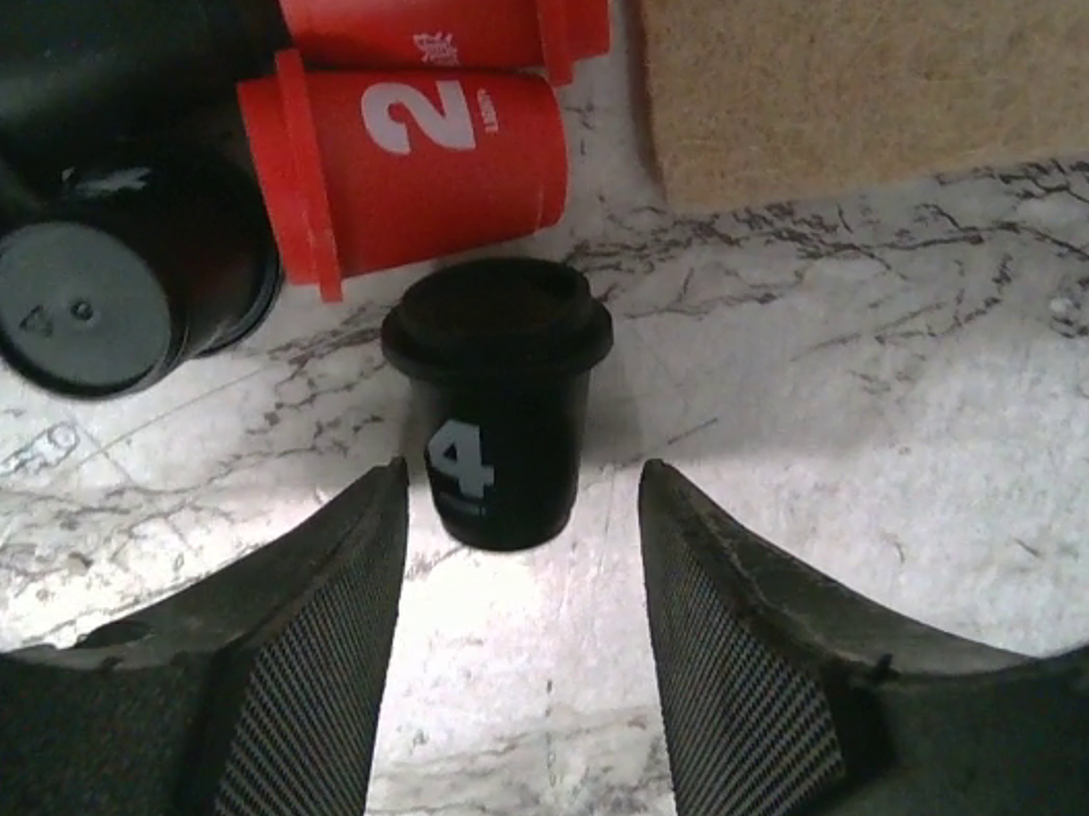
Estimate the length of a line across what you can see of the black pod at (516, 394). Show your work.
Real span ≈ 4.7 cm
Edges: (473, 263), (561, 527)
Span in pixels = √((561 - 473)² + (527 - 263)²) = 278 px
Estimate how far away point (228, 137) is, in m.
0.13
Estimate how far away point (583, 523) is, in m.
0.16
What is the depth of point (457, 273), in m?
0.13
